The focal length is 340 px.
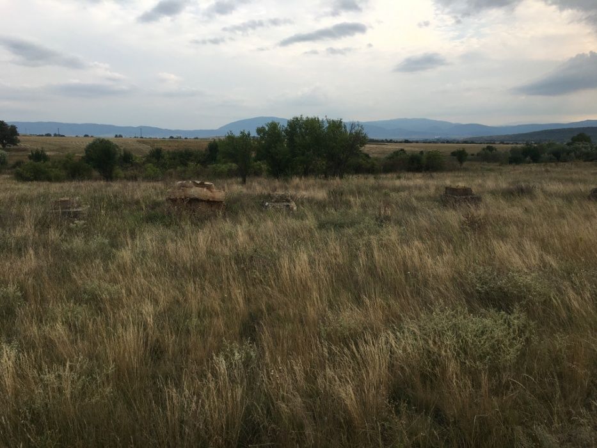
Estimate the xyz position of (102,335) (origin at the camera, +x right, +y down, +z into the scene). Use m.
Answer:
(-1.70, 0.97, 2.99)

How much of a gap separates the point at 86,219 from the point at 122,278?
5338 millimetres

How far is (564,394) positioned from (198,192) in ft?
29.6

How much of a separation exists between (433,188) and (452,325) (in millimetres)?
14424

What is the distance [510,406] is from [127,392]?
2438 millimetres

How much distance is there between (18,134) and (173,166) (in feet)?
179

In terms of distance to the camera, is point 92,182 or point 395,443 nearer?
point 395,443

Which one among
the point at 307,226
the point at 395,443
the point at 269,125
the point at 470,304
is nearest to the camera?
the point at 395,443

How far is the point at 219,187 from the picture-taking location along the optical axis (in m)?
17.6

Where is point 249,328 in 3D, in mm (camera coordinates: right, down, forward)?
(-464, 986, 3246)

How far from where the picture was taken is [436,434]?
1.88 metres

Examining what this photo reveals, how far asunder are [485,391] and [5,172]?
2225 inches

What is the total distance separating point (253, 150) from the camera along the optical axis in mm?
26844

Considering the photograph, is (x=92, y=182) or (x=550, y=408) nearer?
(x=550, y=408)

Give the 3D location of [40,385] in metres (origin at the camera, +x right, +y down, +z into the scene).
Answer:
(-1.66, 1.04, 2.22)

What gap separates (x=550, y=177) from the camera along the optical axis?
23891mm

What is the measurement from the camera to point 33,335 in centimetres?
298

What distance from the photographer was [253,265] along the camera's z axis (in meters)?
4.95

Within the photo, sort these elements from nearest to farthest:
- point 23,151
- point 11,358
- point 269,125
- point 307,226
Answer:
point 11,358 → point 307,226 → point 269,125 → point 23,151

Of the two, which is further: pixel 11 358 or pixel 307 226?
pixel 307 226

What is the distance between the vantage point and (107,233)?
7.53 metres

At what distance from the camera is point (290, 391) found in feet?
7.16

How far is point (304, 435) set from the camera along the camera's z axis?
193cm
